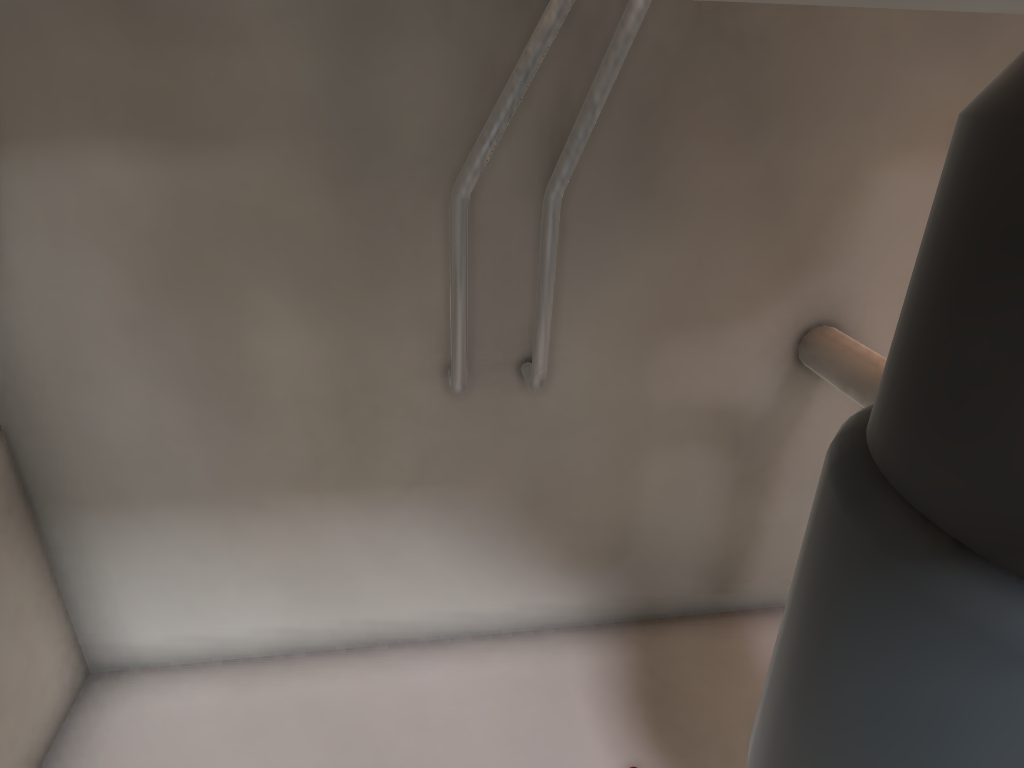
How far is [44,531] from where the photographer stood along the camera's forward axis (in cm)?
54.1

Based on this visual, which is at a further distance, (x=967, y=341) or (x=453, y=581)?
(x=453, y=581)

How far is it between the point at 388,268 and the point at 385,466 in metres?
0.176

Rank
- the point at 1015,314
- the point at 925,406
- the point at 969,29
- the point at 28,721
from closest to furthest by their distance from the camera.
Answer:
1. the point at 1015,314
2. the point at 925,406
3. the point at 969,29
4. the point at 28,721

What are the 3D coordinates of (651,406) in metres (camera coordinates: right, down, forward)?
(0.124, 0.020, 0.575)

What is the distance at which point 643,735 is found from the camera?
1.857ft

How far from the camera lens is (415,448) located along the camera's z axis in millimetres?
558

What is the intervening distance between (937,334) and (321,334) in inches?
16.89

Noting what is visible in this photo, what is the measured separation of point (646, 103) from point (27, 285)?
458 mm

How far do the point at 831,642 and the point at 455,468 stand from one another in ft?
1.352

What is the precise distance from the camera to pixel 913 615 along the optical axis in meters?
0.155

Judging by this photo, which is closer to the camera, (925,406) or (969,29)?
(925,406)

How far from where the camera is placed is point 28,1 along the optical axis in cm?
38.8

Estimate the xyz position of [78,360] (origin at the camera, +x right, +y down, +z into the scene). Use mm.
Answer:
(-325, -18, 484)

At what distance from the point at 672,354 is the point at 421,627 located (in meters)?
0.365

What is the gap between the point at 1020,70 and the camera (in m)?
0.142

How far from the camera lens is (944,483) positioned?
0.154 m

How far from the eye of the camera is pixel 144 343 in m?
0.486

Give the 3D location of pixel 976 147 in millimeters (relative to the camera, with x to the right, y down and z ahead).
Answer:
(104, -53, 145)

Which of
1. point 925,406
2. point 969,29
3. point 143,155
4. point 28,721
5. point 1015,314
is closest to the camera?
point 1015,314

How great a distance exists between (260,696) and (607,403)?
1.361ft

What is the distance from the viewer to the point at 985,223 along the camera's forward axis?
14.0 cm
